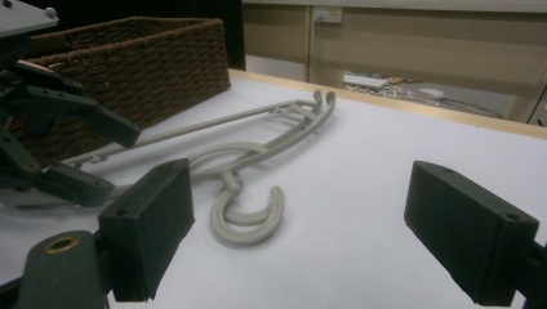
3D distance between point [289, 161] and point [474, 50]: 140.1 centimeters
distance camera to point [325, 223]: 25.2 centimeters
point [474, 50] z distance from camera: 128.4 centimeters
point [378, 102] depth estimate: 51.8 centimeters
